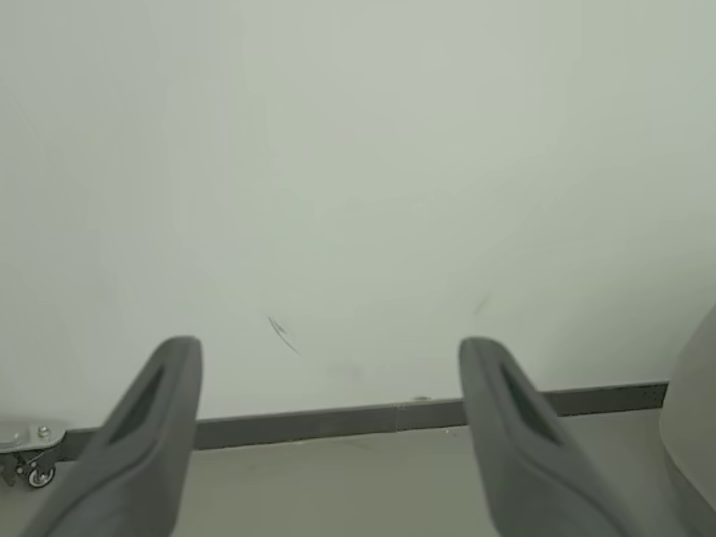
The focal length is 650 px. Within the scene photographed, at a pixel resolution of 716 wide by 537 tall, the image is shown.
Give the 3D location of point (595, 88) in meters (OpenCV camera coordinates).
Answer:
(0.275, -0.208, 0.770)

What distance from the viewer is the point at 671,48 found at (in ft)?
2.489

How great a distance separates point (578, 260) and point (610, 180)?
4.40 inches

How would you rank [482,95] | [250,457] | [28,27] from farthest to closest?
[250,457] → [482,95] → [28,27]

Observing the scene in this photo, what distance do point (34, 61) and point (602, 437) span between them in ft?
2.850

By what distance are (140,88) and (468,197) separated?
39.7cm

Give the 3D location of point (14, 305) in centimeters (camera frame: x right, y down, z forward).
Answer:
(-41.6, 4.5, 77.0)

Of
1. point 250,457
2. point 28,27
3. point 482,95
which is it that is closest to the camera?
point 28,27

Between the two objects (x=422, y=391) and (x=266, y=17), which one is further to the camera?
(x=422, y=391)

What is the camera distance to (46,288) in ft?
2.524

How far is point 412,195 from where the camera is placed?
31.30 inches

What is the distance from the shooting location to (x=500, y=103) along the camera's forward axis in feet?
2.498

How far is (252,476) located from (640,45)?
71.0 cm

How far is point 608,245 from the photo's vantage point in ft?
2.836

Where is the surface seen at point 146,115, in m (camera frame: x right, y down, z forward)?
(-0.230, -0.166, 0.711)

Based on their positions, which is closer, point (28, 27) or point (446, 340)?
point (28, 27)

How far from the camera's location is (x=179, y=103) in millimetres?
710

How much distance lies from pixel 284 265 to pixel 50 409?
0.369 metres

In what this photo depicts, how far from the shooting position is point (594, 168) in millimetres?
813

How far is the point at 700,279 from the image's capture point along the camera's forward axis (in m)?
0.909

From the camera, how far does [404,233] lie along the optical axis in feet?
2.674

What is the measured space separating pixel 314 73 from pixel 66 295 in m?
0.395
